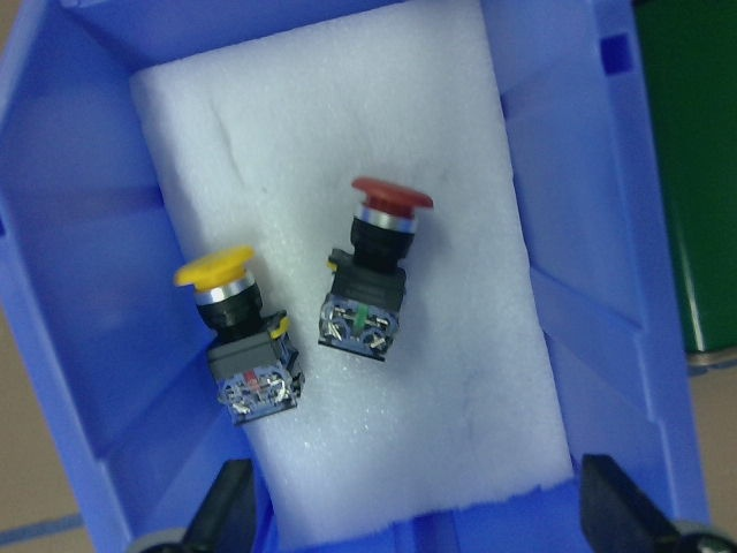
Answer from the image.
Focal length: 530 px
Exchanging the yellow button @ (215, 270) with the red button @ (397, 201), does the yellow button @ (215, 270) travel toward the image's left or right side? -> right
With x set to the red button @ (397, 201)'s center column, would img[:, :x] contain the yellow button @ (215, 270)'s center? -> yes
